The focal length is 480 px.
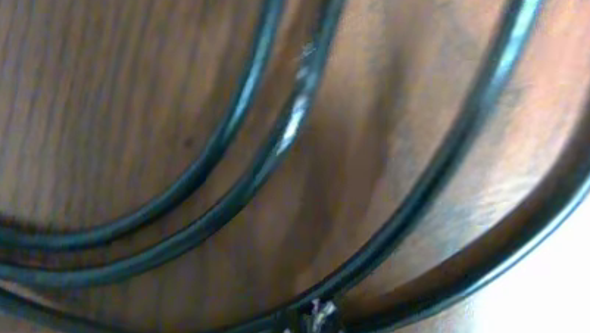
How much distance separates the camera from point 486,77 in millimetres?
95

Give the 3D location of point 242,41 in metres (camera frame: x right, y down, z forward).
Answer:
(-0.011, -0.027, 0.104)

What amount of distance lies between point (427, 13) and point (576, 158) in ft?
0.134

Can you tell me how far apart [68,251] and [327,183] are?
0.209 feet

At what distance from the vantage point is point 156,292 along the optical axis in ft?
0.359

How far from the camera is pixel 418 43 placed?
98 millimetres

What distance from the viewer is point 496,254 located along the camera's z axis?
0.096 meters

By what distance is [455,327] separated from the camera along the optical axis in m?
0.098

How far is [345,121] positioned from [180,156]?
37mm

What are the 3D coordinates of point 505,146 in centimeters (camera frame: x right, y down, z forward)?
(4.2, -0.4, 9.5)

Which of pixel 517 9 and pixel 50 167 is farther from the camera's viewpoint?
pixel 50 167

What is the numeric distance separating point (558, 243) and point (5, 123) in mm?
127

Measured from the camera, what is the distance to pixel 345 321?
102mm

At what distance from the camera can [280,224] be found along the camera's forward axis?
0.104 m

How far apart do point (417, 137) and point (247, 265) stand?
4.6 cm

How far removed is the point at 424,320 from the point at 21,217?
9.7 centimetres

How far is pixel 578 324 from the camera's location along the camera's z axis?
9.4 cm

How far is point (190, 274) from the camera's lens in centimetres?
10.8

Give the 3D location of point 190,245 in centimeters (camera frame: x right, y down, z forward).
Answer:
(-2.3, 1.8, 10.6)
